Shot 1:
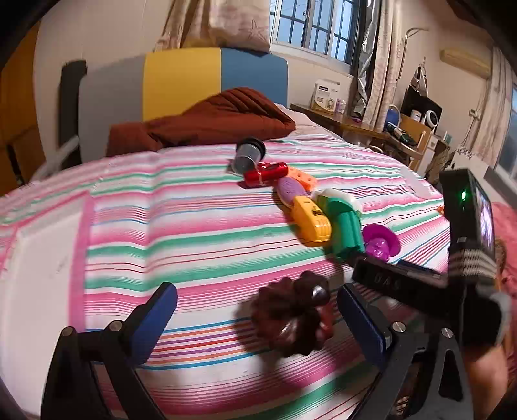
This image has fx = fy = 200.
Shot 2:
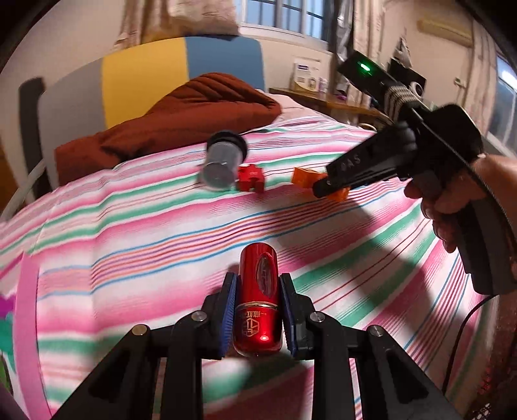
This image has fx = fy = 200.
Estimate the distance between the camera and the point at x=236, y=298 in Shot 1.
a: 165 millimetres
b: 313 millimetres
a
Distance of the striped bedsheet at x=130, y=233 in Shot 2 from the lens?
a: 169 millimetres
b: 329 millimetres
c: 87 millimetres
a
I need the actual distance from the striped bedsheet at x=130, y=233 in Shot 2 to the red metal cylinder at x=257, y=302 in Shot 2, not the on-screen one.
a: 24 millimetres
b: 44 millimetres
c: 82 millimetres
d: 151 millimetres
d
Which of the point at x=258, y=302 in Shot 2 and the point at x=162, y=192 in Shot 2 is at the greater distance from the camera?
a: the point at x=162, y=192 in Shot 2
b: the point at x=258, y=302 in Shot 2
a
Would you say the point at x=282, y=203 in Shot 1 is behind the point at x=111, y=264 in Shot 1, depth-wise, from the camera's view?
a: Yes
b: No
a
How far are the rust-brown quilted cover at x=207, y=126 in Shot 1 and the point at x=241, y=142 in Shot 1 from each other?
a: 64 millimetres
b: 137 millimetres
b
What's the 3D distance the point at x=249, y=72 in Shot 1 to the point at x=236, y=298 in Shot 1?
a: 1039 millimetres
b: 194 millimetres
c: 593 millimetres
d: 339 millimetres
a
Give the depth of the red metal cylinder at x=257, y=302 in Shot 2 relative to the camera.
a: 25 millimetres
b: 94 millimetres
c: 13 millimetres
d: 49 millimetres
b
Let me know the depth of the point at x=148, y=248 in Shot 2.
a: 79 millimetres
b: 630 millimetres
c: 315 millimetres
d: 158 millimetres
d
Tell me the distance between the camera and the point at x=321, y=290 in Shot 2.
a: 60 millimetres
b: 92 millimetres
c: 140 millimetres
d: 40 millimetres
c
